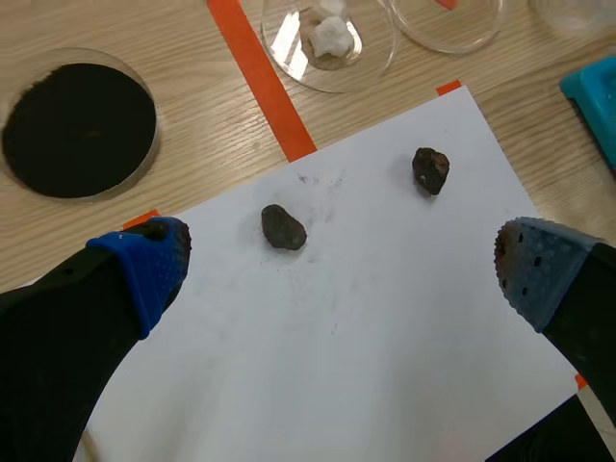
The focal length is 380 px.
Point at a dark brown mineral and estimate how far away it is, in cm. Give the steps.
Position in the image: (285, 233)
Endpoints: (262, 213), (301, 247)
Apparent size = sqrt((301 - 262)^2 + (247 - 213)^2) = 52 px
Real size ≈ 2.9 cm
Depth = focal length * real size / apparent size = 380 * 2.9 / 52 = 21.2 cm
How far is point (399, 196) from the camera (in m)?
0.24
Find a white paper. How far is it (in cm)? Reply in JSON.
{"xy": [375, 346], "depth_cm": 22.1}
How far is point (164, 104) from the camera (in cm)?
22.6
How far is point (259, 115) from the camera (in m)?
0.23
